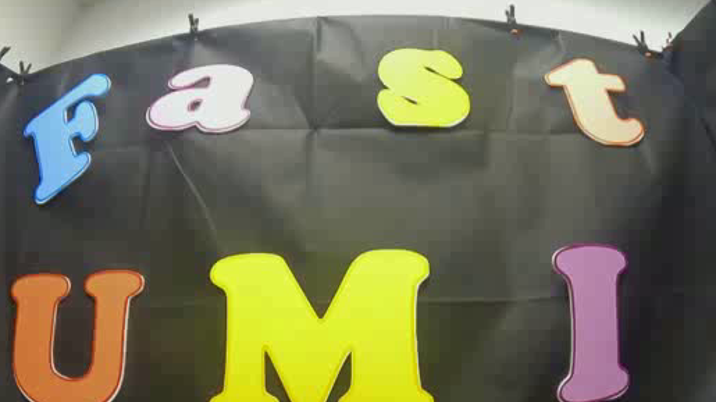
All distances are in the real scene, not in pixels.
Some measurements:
Query: Checking: how far is point x=620, y=374 from point x=349, y=287? Use a full sentence.
Result: The estimated distance from point x=349, y=287 to point x=620, y=374 is 50.9 centimeters.
Query: i need the depth for point x=378, y=206
Use a full sentence.
Result: In camera coordinates, point x=378, y=206 has a depth of 79.7 centimeters.
Query: Estimate the real-world distance between point x=378, y=206 and point x=123, y=381. Use a full sentence.
Result: Point x=378, y=206 and point x=123, y=381 are 57.3 centimeters apart.
Query: nearer the camera? point x=132, y=184 or point x=620, y=374
Use a full sentence.
Result: Between point x=132, y=184 and point x=620, y=374, the one closer to the camera is point x=620, y=374.
Query: Point x=274, y=235 to point x=132, y=184, how far? Use a full sentence.
Result: As the crow flies, point x=274, y=235 to point x=132, y=184 is 32.9 centimeters.
Query: please estimate depth for point x=349, y=287
Use a full sentence.
Result: The range from the camera to point x=349, y=287 is 70.6 centimeters.
Query: depth from camera for point x=123, y=381
Use a full sentence.
Result: Point x=123, y=381 is at a depth of 62.5 centimeters.
